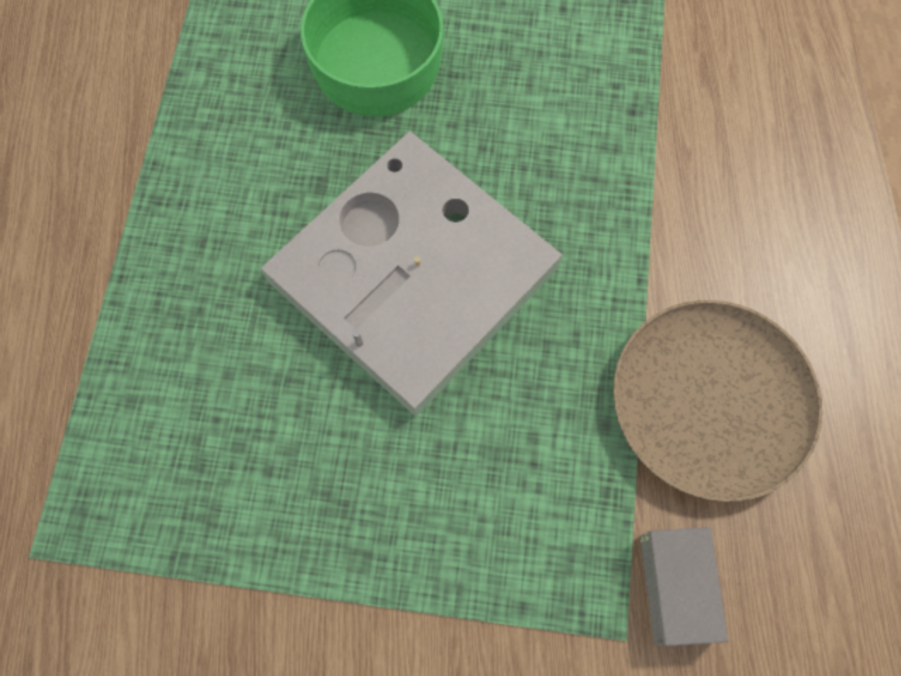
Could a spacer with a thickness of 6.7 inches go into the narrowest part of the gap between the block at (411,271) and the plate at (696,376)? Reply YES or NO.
NO

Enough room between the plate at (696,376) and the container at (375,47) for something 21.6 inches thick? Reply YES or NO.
NO

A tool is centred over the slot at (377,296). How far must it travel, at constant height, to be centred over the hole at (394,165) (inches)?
4.4 inches

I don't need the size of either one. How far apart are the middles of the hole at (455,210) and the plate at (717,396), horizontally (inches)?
9.3 inches

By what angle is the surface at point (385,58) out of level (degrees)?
0°

